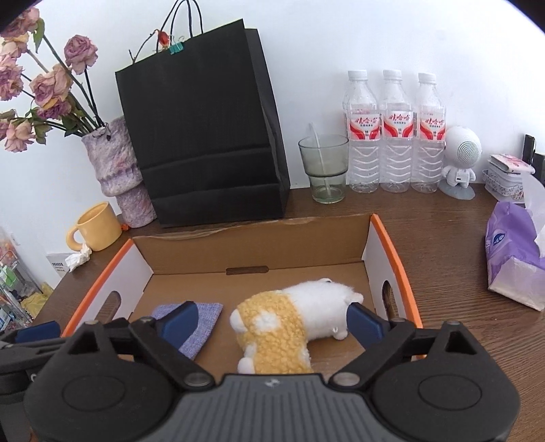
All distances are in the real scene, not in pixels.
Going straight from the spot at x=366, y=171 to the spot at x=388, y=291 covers 10 in.
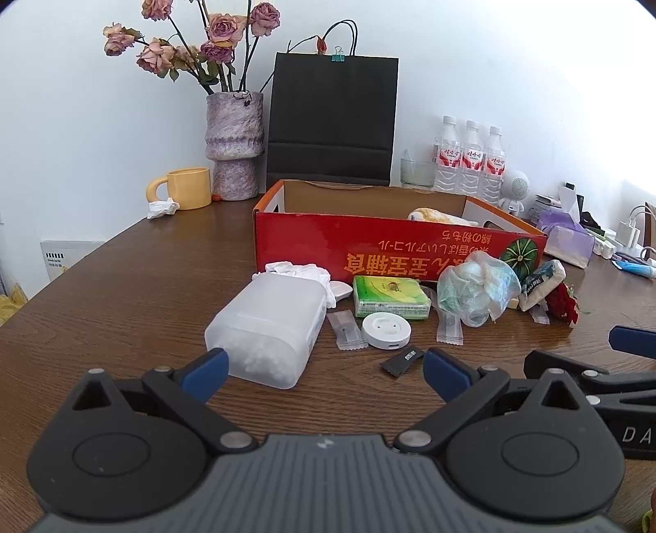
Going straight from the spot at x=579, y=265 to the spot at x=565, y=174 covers 17 in.
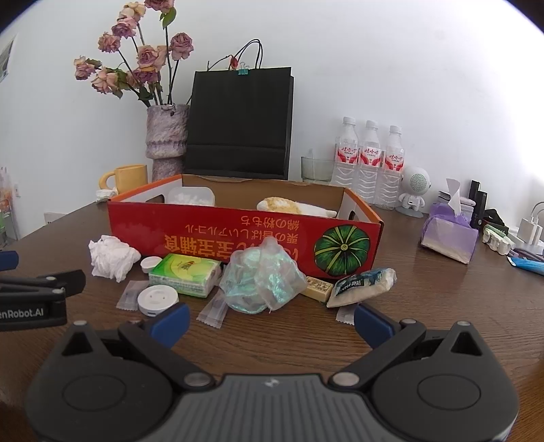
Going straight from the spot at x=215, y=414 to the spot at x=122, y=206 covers 11 in.
